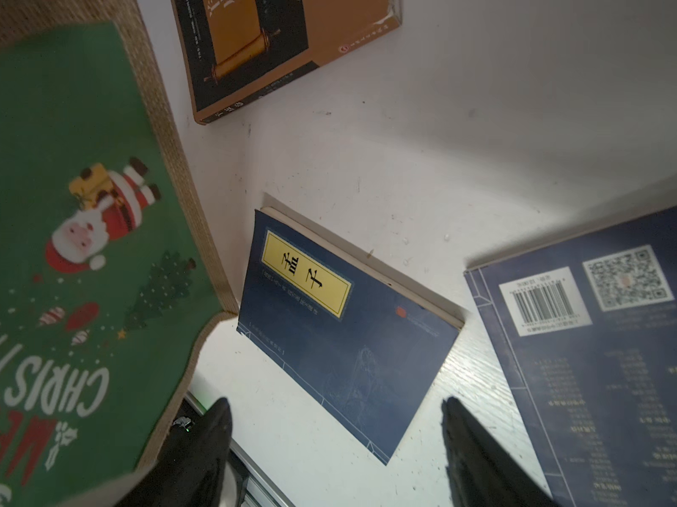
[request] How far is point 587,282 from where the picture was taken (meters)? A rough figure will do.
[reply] Looks like 0.14m.
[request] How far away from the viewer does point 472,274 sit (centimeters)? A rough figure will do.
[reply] Somewhere near 17cm.
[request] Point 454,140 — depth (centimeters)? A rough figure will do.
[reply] Maybe 17cm.
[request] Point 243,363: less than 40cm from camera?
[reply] yes
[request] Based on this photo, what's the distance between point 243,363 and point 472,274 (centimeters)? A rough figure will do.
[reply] Close to 26cm.
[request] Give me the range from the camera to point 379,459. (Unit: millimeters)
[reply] Looks like 235mm.
